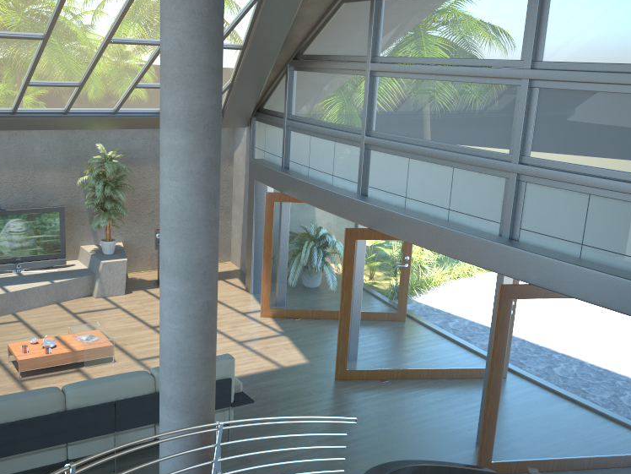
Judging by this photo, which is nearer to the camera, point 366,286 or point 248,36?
point 366,286

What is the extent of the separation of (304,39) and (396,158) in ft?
9.23

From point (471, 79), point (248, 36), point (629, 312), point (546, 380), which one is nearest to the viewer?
point (629, 312)

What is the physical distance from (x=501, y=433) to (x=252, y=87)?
21.9 feet

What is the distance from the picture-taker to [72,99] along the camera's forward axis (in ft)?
35.1

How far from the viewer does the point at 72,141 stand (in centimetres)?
1247

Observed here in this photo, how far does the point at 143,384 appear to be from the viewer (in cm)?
705

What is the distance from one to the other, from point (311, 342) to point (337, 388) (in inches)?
60.8

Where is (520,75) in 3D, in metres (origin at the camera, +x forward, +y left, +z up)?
(7.27, -1.93, 1.52)

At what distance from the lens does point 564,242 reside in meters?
7.06

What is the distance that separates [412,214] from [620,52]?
110 inches

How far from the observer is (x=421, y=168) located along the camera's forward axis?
862 cm

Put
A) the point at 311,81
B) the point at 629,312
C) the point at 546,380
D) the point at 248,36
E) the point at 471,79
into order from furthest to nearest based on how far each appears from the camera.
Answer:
the point at 311,81, the point at 248,36, the point at 471,79, the point at 546,380, the point at 629,312

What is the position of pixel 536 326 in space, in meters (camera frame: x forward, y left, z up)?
(7.20, -2.09, -0.85)

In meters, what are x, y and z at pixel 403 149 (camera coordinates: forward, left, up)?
(8.78, -1.01, 1.01)

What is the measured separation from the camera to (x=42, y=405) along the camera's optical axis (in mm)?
6506

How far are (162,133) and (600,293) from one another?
4.02 m

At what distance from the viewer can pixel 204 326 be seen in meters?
4.78

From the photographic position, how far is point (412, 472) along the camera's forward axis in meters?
4.38

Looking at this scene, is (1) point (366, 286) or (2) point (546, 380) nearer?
(2) point (546, 380)

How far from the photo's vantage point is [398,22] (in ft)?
29.0

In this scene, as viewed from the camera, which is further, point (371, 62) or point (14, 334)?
point (14, 334)

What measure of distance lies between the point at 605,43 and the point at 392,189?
314 cm
